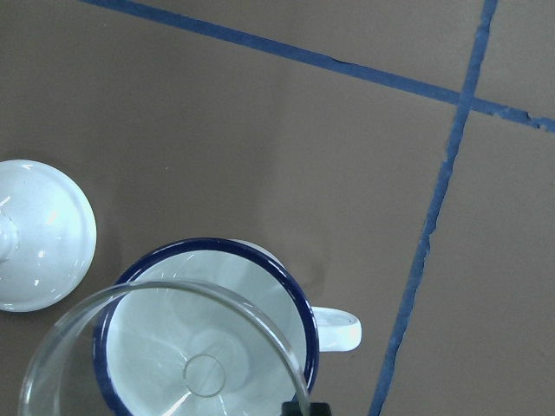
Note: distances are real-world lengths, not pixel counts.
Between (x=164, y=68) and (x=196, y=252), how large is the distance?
16.1cm

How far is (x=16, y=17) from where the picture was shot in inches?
11.64

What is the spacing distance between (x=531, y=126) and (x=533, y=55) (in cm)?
5.3

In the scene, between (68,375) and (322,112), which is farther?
(322,112)

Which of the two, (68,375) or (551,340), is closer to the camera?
(68,375)

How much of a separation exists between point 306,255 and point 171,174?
116 mm

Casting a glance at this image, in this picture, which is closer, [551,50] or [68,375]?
[68,375]

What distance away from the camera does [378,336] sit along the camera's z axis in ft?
0.968

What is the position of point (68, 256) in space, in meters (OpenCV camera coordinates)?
(-0.146, 0.033, 0.280)

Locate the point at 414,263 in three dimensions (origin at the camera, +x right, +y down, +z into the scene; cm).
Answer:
(10.1, 3.9, 29.5)

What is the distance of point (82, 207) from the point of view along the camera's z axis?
0.284 metres

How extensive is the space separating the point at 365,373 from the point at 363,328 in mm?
33

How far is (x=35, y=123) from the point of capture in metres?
0.295

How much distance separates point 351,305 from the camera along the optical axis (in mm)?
295

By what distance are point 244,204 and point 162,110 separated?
91mm

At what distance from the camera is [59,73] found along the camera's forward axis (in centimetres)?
29.5

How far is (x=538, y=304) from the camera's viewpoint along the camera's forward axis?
0.294m

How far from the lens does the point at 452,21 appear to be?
0.967ft

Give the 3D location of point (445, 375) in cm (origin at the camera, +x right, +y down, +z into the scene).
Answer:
(12.3, 12.2, 29.4)

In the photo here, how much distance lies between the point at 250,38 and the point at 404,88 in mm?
119

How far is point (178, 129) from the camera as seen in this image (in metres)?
0.295
